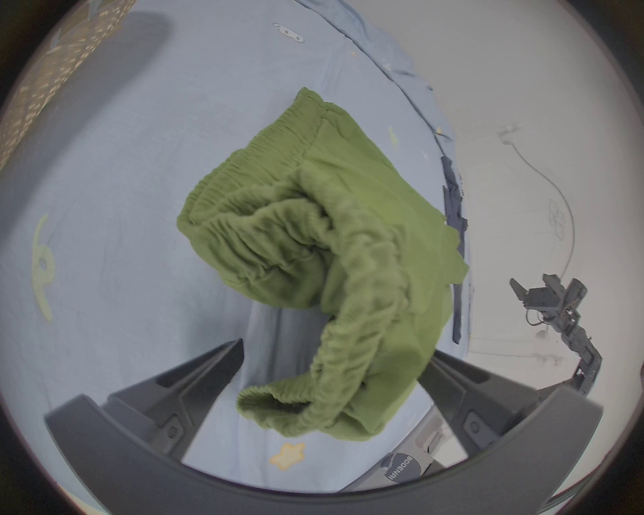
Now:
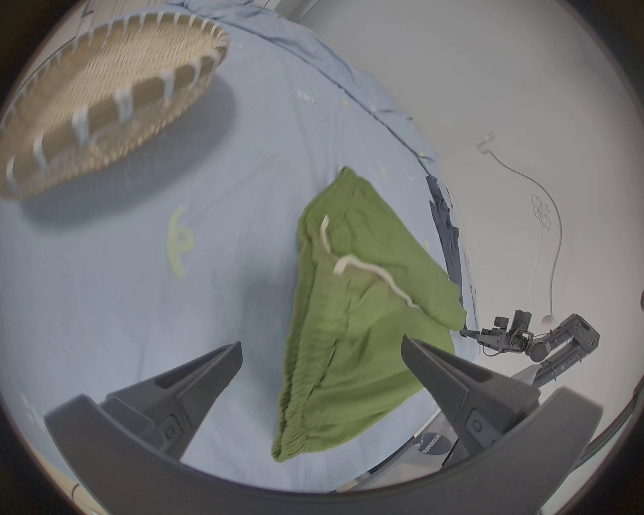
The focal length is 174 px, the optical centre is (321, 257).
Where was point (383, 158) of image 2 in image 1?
[394, 123]
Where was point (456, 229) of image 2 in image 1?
[465, 221]
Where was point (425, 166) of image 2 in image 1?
[441, 145]
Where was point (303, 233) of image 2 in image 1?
moved
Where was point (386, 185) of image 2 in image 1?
[395, 158]
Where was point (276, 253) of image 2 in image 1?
[166, 276]
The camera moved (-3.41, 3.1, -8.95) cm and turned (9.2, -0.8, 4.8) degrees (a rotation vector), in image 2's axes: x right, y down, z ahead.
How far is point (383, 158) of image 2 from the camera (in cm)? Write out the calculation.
Match in image 1: (394, 123)
Lens distortion: too large to triangulate
Estimated depth ≈ 40.0 cm
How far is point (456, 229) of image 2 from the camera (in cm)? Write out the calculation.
Match in image 1: (465, 221)
Lens distortion: too large to triangulate
Estimated depth ≈ 74.7 cm
